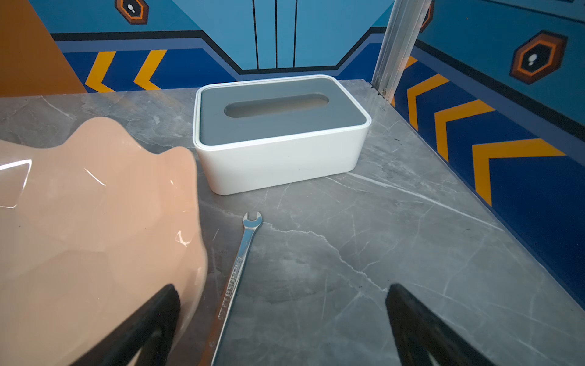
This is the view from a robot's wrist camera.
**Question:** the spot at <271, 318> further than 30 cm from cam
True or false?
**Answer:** false

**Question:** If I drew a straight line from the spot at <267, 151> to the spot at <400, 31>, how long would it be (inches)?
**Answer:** 14.8 in

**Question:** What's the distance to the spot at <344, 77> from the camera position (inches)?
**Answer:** 17.7 in

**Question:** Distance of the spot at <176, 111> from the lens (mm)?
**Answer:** 327 mm

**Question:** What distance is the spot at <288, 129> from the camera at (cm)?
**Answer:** 19.9 cm

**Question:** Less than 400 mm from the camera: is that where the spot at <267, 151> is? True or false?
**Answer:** true

